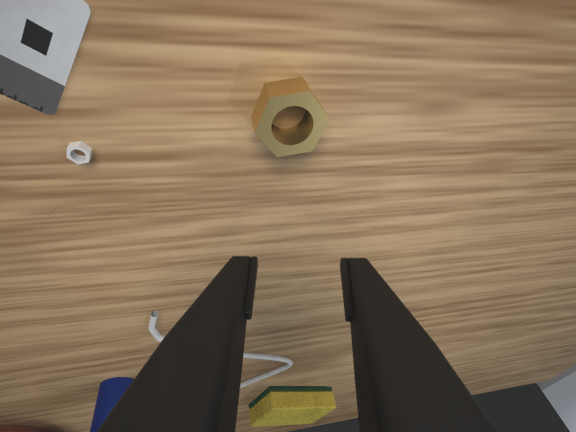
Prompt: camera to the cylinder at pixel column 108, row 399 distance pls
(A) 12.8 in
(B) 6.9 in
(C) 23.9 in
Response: A

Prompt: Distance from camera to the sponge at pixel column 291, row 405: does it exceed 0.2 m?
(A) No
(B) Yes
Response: B

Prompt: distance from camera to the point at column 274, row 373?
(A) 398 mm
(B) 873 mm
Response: A

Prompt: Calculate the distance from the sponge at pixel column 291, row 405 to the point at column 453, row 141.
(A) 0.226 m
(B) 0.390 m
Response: B

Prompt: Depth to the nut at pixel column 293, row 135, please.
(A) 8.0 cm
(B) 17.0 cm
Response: B

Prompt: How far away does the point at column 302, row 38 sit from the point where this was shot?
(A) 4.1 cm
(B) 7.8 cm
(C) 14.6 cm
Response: C

